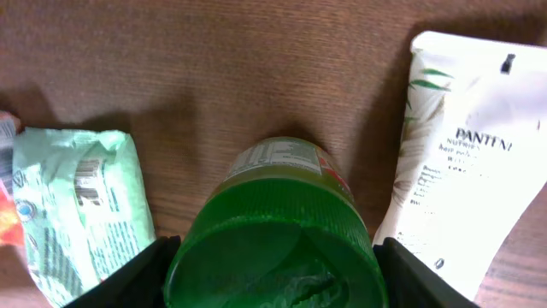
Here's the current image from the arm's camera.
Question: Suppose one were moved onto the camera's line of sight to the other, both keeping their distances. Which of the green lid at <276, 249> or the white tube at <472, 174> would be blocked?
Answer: the white tube

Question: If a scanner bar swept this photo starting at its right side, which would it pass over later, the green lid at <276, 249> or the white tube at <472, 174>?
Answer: the green lid

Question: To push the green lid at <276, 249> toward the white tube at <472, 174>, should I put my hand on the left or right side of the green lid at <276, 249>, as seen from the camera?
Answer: left

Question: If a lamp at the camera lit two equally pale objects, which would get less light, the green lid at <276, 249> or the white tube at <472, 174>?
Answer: the white tube

